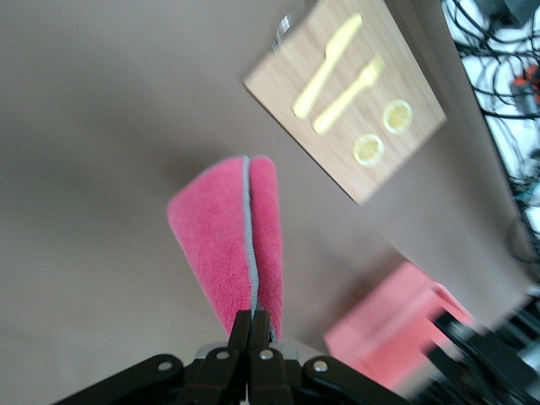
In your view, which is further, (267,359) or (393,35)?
(393,35)

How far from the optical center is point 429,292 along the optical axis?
79.3cm

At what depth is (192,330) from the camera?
0.715m

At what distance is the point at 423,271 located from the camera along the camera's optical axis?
882 mm

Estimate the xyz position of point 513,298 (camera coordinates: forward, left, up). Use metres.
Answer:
(1.124, -0.835, -0.320)

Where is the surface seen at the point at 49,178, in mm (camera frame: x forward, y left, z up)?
(481, 331, 41)

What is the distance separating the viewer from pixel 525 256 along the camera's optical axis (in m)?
1.020

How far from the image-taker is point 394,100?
59.5 cm

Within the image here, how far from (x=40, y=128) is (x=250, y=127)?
0.985 ft

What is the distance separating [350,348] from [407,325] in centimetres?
18.8

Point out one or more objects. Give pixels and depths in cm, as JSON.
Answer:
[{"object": "cloth", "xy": [224, 229], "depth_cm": 20.4}, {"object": "bin", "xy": [391, 324], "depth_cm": 79.8}]

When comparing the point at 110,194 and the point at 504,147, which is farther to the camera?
the point at 504,147

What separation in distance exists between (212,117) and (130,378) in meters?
0.458

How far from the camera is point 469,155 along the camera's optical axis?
0.736 meters

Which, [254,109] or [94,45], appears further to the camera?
[254,109]

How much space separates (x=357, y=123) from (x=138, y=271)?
1.586 ft

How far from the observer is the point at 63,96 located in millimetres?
439

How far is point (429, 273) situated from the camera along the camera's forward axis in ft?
2.945
